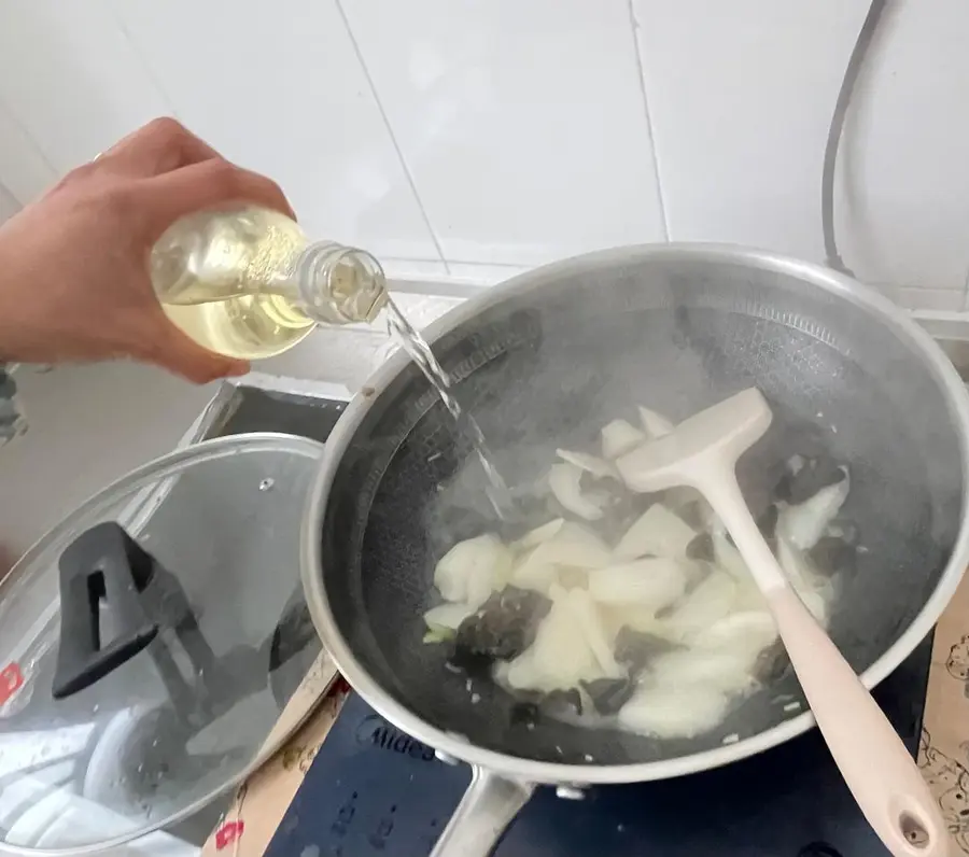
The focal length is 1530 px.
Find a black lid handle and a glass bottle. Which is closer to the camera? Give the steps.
Black lid handle: pixel (84, 599), depth ≈ 75.2 cm
Glass bottle: pixel (260, 281), depth ≈ 64.2 cm
Compare the depths: 64.2 < 75.2
Answer: glass bottle
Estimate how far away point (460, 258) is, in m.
0.846
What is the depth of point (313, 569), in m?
0.663
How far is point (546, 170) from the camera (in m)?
0.758
